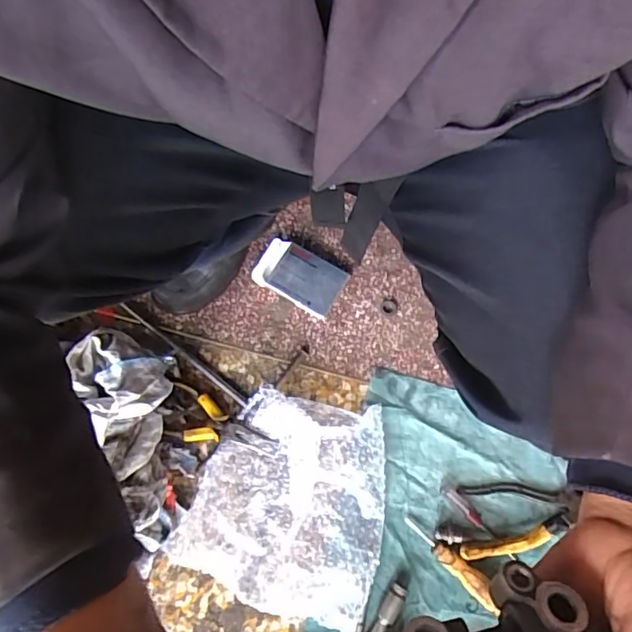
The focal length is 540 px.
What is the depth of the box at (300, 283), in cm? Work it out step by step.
Opposite edges: (262, 255), (336, 298)
Physical size ≈ 11.0 cm
Apparent size = √((336 - 262)² + (298 - 255)²) = 86 px
Distance = focal length · physical size / apparent size = 540 · 11.0 / 86 = 69.1 cm
